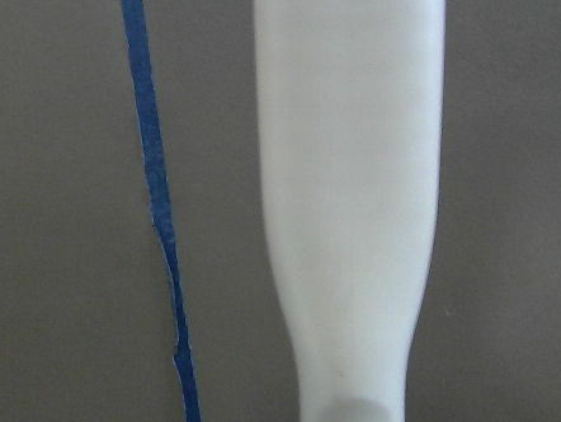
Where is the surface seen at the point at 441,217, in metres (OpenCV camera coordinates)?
(0.070, 0.003, 0.254)

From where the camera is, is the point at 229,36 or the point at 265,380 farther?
the point at 265,380

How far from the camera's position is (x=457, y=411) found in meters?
0.270

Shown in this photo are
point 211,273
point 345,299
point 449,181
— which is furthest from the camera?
point 211,273

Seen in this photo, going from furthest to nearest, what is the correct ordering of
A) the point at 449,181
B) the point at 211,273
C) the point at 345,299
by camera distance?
the point at 211,273 > the point at 449,181 > the point at 345,299

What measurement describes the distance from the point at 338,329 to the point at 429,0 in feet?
0.269

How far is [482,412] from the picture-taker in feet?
0.881

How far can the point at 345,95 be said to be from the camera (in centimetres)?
13.1

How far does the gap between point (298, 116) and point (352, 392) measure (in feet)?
0.205

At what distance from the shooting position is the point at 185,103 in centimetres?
26.1

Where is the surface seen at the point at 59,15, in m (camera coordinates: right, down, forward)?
(-0.100, -0.088, 0.262)

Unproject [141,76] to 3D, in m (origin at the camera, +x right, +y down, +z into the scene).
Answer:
(-0.062, -0.060, 0.262)

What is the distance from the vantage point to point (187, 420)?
291 millimetres

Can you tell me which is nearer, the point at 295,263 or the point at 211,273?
the point at 295,263

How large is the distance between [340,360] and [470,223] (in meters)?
0.142

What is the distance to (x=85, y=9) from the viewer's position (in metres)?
0.260

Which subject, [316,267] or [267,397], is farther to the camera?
[267,397]

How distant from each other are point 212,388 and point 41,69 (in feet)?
0.553

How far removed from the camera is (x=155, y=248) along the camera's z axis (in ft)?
0.908

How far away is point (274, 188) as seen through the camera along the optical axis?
13.8 centimetres

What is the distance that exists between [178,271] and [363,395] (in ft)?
0.529

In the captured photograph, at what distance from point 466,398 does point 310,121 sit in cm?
18.8

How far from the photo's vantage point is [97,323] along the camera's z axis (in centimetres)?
28.9
